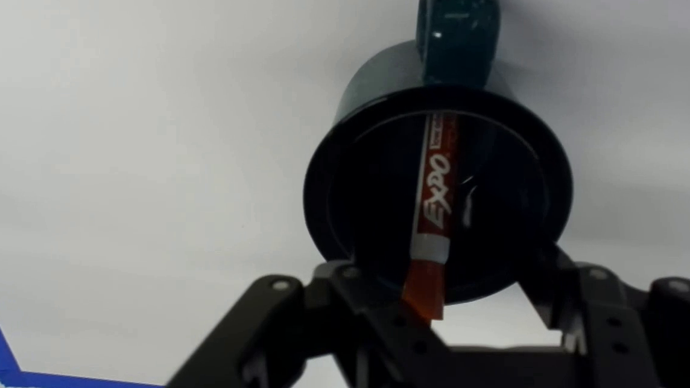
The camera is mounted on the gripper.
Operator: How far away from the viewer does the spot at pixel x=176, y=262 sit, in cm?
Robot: 32.7
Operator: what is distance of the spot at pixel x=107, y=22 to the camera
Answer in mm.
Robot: 240
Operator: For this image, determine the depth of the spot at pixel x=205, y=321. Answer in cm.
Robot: 35.8
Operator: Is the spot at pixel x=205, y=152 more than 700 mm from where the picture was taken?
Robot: nope
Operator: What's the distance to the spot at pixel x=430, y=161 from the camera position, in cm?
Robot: 19.8
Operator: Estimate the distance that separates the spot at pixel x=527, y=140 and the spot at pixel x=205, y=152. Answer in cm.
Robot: 19.3
